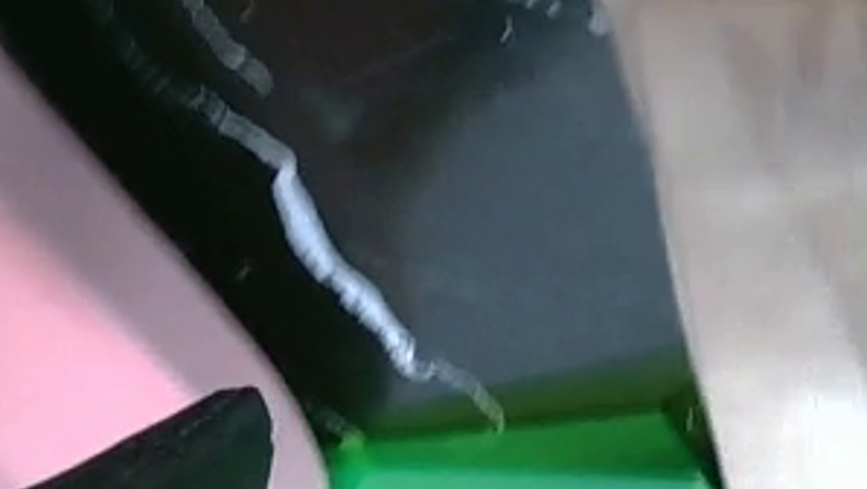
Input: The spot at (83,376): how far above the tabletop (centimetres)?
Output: 2.8
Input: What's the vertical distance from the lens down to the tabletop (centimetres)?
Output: 10.9
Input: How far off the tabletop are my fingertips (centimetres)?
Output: 2.6
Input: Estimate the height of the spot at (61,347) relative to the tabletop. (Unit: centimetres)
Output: 2.8
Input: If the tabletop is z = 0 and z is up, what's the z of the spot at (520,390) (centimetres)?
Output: 0.0
